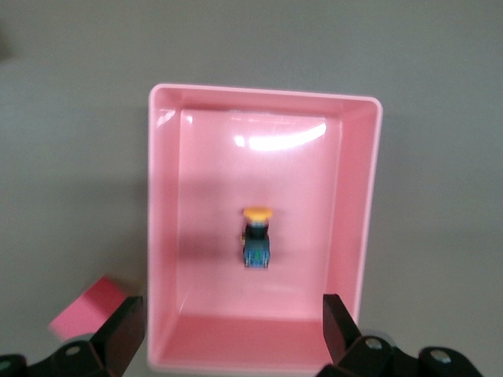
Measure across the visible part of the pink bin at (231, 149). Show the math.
Physical size ≈ 23.9 cm
Edge pixels: (148, 227), (366, 234)
Apparent size = √((366 - 148)² + (234 - 227)²) = 218 px
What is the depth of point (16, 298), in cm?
44.4
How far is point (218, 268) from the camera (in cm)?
43.9
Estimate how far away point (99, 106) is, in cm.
40.5
